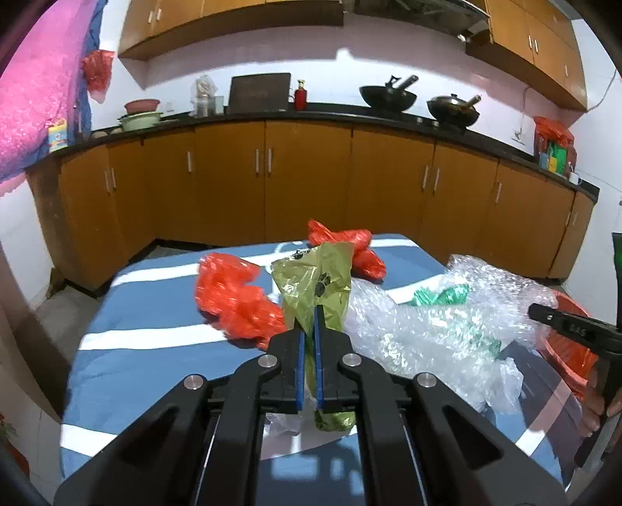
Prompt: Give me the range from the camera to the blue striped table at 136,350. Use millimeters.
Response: 195 millimeters.

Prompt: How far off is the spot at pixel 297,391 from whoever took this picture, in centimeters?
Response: 6.6 centimeters.

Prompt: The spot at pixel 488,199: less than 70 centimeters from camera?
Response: No.

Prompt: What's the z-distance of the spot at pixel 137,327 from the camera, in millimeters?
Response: 223 millimeters.

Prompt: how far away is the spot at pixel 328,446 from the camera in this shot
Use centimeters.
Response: 14.2 centimeters.

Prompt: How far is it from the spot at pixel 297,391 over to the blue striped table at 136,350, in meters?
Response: 0.236 meters.

